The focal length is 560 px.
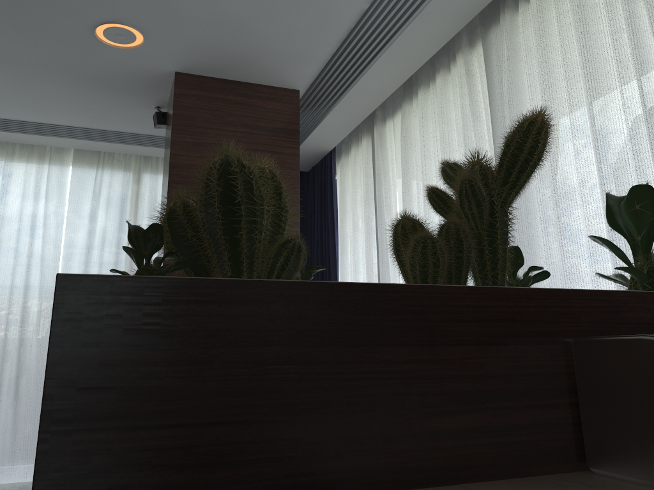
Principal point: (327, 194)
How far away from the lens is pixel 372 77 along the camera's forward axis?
3.54 metres

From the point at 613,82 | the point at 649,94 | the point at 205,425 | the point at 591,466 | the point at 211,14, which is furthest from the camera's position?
the point at 211,14

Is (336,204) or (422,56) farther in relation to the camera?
(336,204)

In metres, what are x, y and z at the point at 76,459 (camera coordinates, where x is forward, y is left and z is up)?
(0.47, 0.21, -0.22)

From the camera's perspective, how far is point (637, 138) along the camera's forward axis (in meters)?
2.02

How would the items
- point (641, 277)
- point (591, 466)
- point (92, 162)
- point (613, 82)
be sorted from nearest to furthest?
point (591, 466) → point (641, 277) → point (613, 82) → point (92, 162)

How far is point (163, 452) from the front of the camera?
1.62 ft

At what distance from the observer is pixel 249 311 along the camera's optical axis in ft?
1.81

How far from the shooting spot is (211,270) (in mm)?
636

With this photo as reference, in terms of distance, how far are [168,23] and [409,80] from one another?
163cm

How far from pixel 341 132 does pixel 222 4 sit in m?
1.81

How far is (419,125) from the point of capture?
3538 millimetres

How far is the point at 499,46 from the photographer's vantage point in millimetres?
2845

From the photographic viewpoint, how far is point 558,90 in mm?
2429

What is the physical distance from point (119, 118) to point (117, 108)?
17cm

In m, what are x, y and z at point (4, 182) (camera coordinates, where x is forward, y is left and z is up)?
(4.44, 2.54, 0.09)

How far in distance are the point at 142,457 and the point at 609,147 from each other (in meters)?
2.08

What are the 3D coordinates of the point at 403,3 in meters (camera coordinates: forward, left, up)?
(2.81, -0.38, 0.95)

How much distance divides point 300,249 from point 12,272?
4420 mm

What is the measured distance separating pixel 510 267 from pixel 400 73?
113 inches

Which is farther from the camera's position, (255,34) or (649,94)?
(255,34)

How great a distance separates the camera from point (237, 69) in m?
3.41

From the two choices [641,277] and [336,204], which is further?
[336,204]
